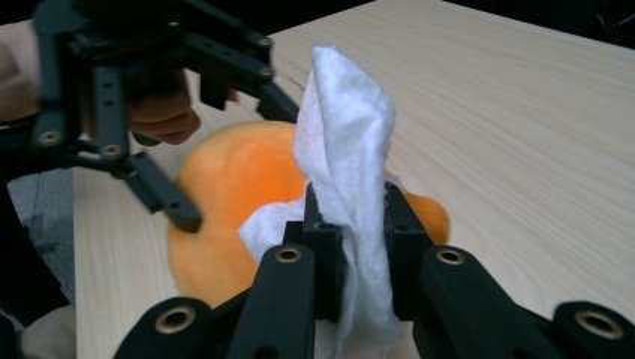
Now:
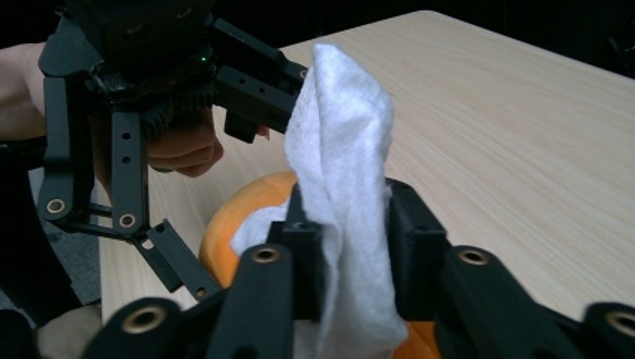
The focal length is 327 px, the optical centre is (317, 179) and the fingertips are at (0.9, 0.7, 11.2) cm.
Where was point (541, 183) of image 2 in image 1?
[520, 150]
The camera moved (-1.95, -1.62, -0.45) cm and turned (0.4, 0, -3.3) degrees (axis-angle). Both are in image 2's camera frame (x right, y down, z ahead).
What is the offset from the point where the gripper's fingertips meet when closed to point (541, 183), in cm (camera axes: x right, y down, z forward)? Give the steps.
In image 1: (520, 150)
Lens distortion: small
With the camera's turn undone = (520, 150) rotated by (-0.4, 0, 3.3) degrees = (521, 164)
Shift in x = 521 - 541 = -20 px
Pixels from centre = 521 - 317 = 204 px
Depth = (focal length × move right - pixels from centre × move ahead) / shift = (327 × (-1.95) - 204 × (-0.45)) / (-20) = (-637.65 - (-91.8)) / (-20) = -545.85 / (-20) = 27.3 cm
Right of the camera ≈ 18.9 cm
Down from the camera ≈ 0.3 cm
Offset = (right, down, depth) - fingertips = (18.9, 0.3, 27.3) - (0.9, 0.7, 11.2) = (18.0, -0.4, 16.1) cm
Between the fingers? no
